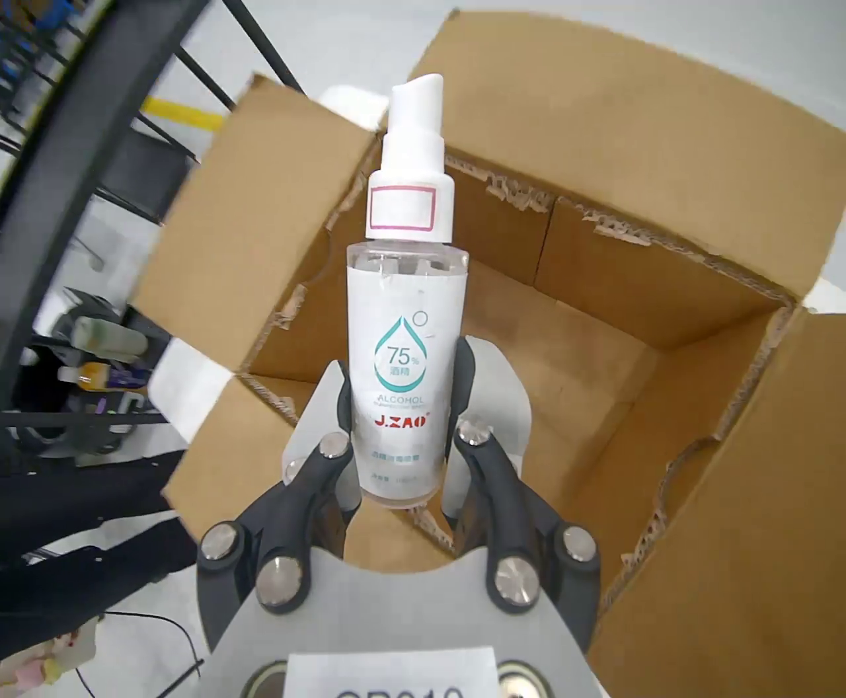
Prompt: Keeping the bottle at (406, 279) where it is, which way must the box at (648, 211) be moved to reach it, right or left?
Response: left

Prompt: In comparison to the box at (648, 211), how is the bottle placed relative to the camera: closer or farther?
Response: closer

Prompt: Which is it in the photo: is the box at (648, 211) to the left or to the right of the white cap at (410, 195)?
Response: right

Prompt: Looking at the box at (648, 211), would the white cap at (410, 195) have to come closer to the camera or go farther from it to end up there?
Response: farther

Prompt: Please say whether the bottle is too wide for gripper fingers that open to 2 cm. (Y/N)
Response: Y.

